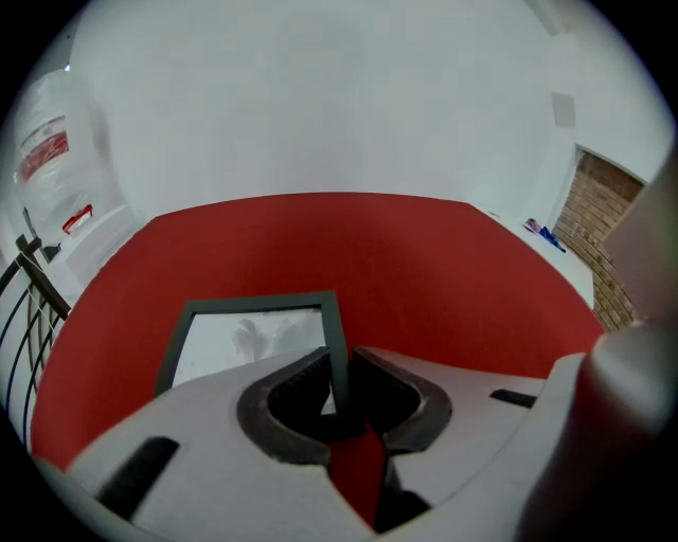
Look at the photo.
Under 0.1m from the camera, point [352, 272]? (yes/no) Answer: No
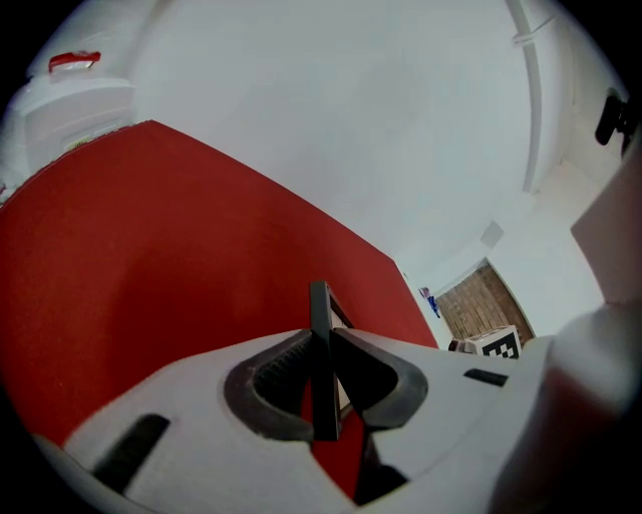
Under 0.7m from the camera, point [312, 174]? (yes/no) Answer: Yes
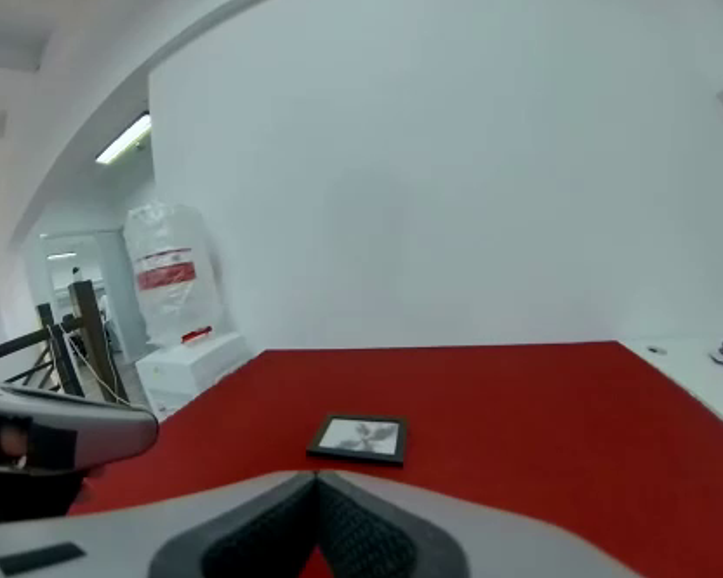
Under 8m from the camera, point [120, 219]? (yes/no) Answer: Yes
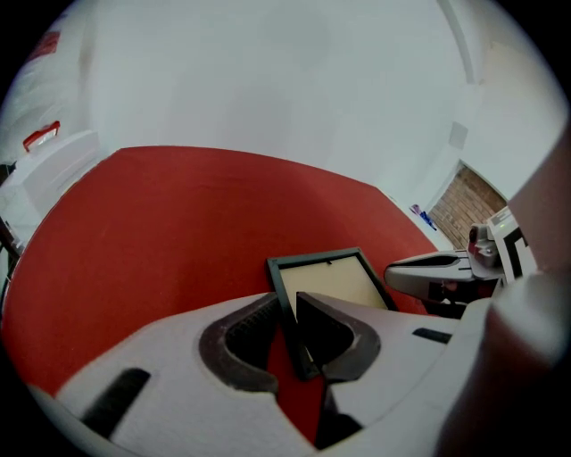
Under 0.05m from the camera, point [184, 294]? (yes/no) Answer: No
